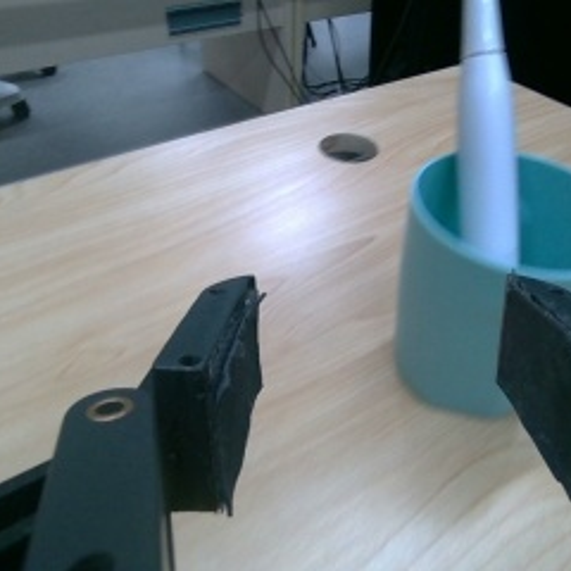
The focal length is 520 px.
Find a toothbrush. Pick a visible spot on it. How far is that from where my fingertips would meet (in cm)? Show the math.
Where the fingertips would meet: pixel (370, 320), depth ≈ 11.4 cm
Toothbrush: pixel (486, 132), depth ≈ 21.4 cm
Ahead = object depth - fingertip depth = 21.4 - 11.4 = 10.0 cm
Right of the fingertips ≈ 5.7 cm
Down from the fingertips ≈ -7.1 cm
Total distance = √(ahead² + right² + down²) = √(10.0² + 5.7² + (-7.1)²) = 13.5 cm
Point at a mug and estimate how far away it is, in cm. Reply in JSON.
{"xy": [488, 305], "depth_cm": 20.2}
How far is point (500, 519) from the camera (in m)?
0.212
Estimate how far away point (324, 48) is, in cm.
185.4
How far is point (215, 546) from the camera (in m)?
0.198
